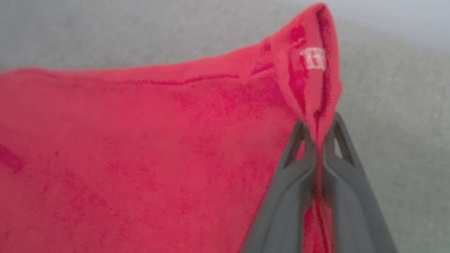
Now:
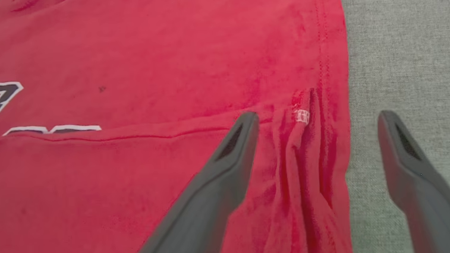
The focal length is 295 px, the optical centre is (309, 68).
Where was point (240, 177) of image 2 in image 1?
on the gripper
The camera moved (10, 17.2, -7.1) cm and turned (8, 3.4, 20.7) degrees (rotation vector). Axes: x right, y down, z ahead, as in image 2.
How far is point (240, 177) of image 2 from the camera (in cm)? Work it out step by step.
Match in image 1: it moves with the camera, so can't triangulate
Estimated depth ≈ 8.5 cm
